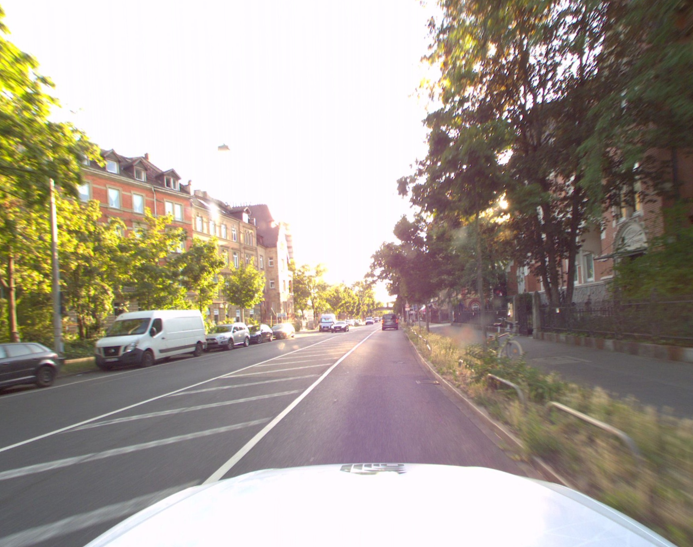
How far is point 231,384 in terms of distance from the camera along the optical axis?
9.47 m

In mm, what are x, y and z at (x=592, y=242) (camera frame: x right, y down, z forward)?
(13865, -1716, 21482)

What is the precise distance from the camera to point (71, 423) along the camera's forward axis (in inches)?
246

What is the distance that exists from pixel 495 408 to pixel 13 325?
71.0 feet

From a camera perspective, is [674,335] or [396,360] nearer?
[674,335]

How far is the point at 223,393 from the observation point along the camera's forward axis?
326 inches

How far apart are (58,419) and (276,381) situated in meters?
4.37

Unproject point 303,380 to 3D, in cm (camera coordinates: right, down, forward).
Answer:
(-105, 271, 983)

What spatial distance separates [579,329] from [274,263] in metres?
55.4

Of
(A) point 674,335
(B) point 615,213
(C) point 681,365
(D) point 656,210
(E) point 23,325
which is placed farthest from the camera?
(E) point 23,325

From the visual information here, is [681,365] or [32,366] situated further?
[32,366]

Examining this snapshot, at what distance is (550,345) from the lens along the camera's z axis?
1256cm

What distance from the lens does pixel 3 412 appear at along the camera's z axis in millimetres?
7839

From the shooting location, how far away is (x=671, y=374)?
6.39 m

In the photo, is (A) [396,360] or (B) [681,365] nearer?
(B) [681,365]

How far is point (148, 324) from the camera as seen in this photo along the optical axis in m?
17.0

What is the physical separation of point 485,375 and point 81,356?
2179 centimetres

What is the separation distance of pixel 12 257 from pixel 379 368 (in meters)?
17.6

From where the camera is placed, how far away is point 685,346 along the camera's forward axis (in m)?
7.41

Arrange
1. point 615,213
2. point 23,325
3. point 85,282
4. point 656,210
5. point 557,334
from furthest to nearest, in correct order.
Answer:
point 85,282
point 23,325
point 615,213
point 656,210
point 557,334

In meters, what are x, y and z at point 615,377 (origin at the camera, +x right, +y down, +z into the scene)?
(4.82, 1.83, 6.56)

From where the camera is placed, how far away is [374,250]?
57143 millimetres

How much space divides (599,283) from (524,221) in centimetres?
950
